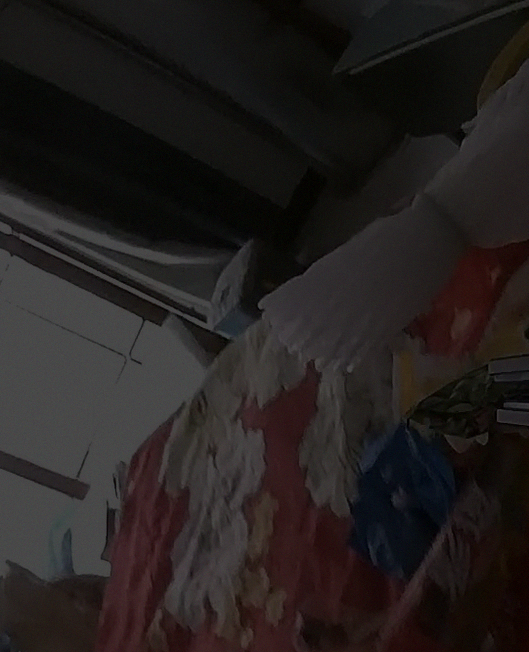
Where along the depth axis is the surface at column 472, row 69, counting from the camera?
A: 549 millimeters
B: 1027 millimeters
B
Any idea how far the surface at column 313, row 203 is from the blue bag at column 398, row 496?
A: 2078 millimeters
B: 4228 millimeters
A
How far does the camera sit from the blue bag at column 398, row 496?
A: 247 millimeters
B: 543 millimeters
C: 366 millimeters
A
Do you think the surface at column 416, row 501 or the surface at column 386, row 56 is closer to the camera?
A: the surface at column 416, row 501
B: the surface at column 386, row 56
A
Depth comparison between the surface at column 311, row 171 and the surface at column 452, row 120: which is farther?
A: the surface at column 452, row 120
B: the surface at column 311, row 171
B
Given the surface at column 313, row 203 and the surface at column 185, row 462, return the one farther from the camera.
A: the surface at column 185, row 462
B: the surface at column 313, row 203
B
